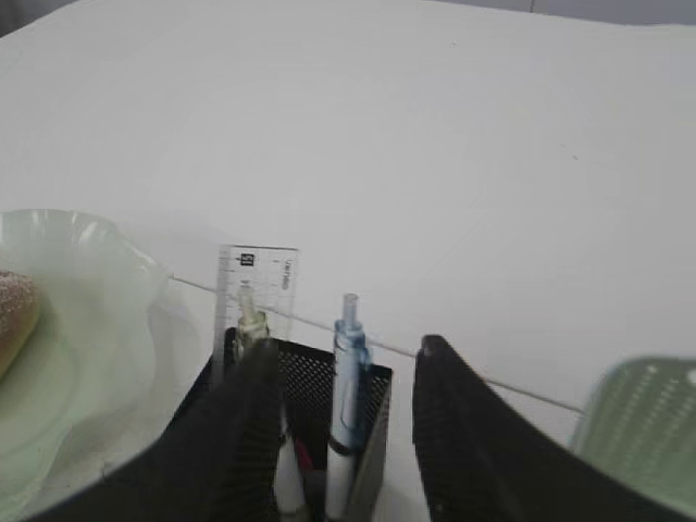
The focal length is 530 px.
Please find the distance between the ruler at (257, 281) and the gripper's fingertips.
approx. 91 mm
How far ahead of your fingertips is the holder at (310, 381), counting only the way the gripper faces?
approx. 84 mm
Which horizontal and vertical shift centers the end effector on the holder at (310, 381)?
left by 13 mm / down by 76 mm
